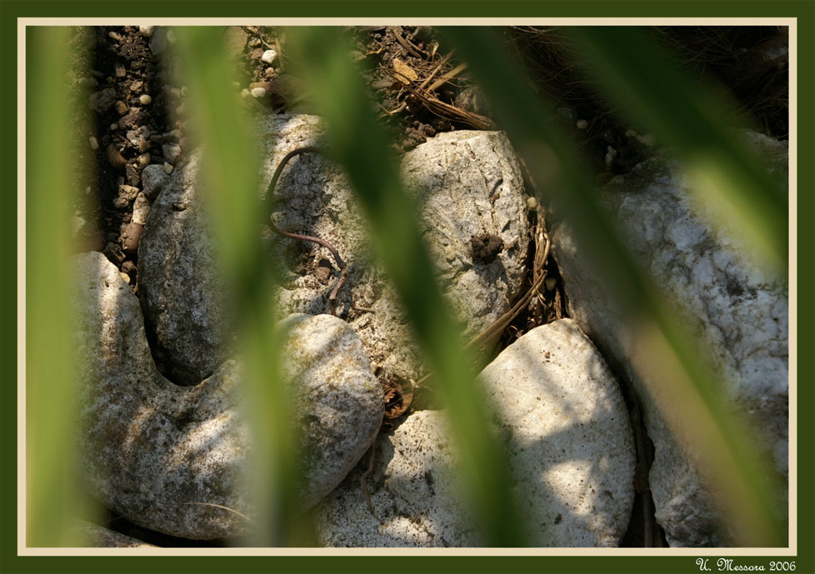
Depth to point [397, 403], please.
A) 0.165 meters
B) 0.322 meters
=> B
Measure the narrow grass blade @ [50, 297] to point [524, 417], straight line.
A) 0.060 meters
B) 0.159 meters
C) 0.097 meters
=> B
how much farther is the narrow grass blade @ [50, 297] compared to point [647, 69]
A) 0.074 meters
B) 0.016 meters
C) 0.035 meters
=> C
